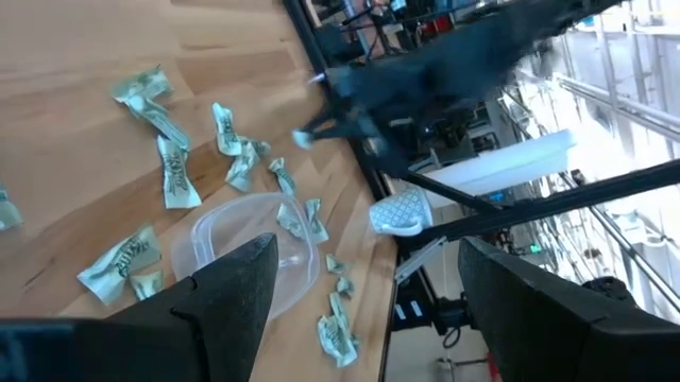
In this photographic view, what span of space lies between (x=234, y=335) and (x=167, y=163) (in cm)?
23.6

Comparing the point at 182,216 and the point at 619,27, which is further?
the point at 619,27

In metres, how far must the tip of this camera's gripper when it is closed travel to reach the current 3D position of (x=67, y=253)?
0.193

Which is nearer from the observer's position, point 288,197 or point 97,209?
point 97,209

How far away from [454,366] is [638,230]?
2.436 metres

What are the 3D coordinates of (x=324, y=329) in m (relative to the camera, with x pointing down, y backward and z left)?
(0.159, -0.404, 0.021)

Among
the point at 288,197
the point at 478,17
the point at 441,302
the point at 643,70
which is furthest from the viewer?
the point at 643,70

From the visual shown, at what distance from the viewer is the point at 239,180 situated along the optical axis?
35.0cm

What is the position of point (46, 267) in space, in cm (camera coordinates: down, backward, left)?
(4.1, -18.7, 16.3)

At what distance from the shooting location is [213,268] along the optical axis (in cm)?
8.0

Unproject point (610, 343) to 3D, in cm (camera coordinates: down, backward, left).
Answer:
(2.5, -5.6, -4.4)

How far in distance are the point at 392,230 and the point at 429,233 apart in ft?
0.479

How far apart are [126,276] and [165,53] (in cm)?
21.3

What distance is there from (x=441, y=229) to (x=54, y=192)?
0.697m

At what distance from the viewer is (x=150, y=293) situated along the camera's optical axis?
0.226m

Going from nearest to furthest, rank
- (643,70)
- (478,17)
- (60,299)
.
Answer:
(60,299), (478,17), (643,70)

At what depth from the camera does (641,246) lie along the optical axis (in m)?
3.598

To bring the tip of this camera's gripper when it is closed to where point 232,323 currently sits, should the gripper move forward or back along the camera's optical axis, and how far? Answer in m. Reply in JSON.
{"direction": "back", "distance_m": 0.035}

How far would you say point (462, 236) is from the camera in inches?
29.78

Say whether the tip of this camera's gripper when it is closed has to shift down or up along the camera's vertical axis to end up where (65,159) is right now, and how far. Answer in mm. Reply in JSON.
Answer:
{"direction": "up", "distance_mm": 41}

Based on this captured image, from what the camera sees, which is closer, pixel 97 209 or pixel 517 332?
pixel 517 332

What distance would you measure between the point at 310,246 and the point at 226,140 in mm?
171

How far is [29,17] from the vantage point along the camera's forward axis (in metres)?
0.221

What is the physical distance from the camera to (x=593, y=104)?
158.19 inches

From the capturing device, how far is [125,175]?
247 mm

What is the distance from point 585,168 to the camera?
13.236ft

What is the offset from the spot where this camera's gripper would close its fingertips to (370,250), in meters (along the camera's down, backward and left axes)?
(0.086, -0.530, -0.041)
